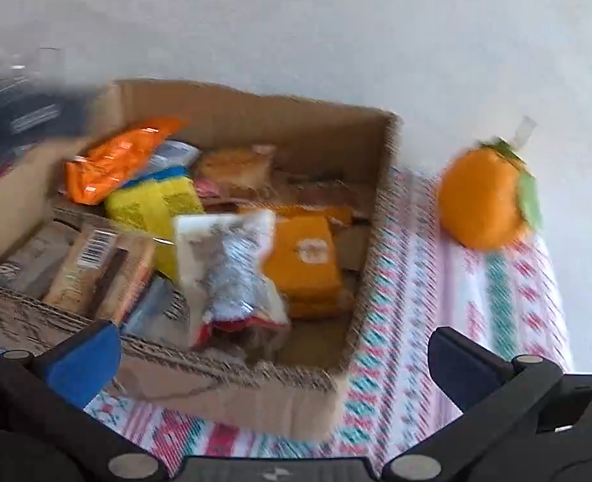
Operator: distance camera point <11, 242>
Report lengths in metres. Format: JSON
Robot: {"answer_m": 0.298}
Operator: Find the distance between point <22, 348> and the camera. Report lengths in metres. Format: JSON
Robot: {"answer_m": 0.236}
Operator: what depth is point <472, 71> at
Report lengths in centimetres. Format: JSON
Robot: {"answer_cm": 37.0}
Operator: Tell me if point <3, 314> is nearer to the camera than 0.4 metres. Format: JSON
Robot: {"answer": true}
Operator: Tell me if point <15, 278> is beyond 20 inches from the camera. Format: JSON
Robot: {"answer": false}
